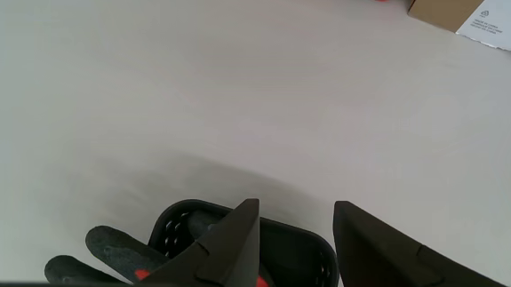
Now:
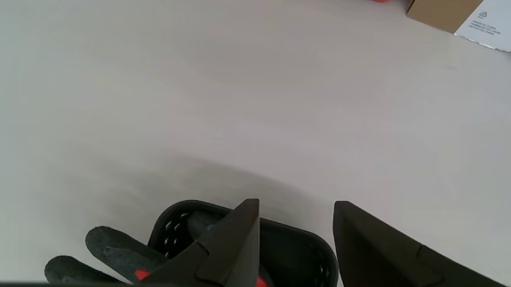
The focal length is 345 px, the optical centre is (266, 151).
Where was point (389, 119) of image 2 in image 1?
[390, 118]
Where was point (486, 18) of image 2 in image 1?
[488, 16]
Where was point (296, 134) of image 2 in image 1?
[297, 133]
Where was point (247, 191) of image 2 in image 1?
[248, 190]
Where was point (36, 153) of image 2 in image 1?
[36, 152]
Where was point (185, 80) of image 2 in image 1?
[185, 79]
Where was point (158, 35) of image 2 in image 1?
[158, 34]
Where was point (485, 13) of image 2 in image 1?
[487, 12]
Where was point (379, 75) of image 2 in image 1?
[380, 74]
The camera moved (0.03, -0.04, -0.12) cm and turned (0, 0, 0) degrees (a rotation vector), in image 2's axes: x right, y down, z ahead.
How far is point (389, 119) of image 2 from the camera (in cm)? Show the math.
Same point in image 1: (390, 118)
Lens distortion: small
Without the rotation = (390, 118) rotated by (0, 0, 0) degrees = (390, 118)
Disparity in x = 390 − 389 = 1 px, too small to triangulate
Estimated depth ≈ 32.0 cm
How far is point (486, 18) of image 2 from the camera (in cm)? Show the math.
Same point in image 1: (488, 16)
Lens distortion: small
Without the rotation = (488, 16) rotated by (0, 0, 0) degrees = (488, 16)
Disparity in x = 488 − 486 = 2 px, too small to triangulate
Estimated depth ≈ 30.3 cm
